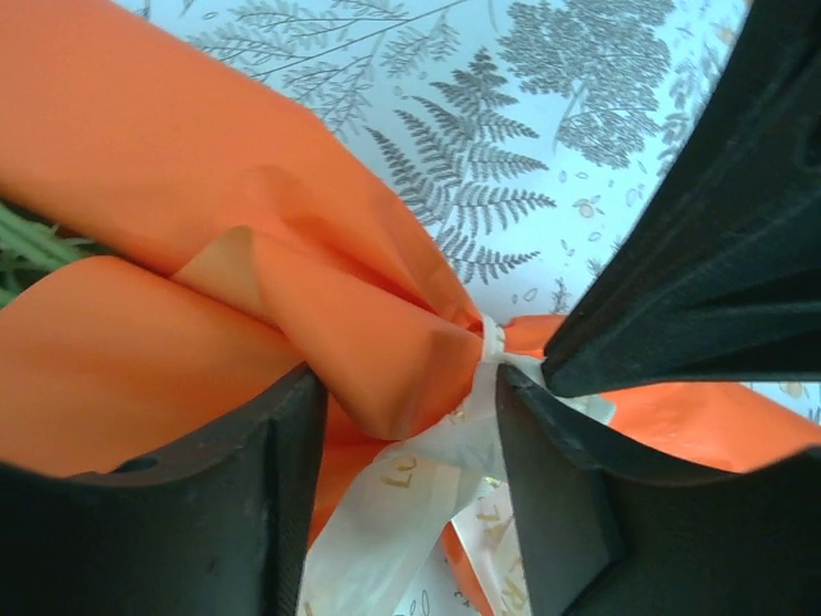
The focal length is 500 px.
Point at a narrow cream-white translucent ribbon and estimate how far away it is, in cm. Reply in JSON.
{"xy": [375, 544], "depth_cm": 14.4}
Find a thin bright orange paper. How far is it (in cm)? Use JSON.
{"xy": [284, 259], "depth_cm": 13.1}
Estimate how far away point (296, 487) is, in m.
0.113
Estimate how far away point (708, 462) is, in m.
0.194
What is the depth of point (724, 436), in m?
0.198
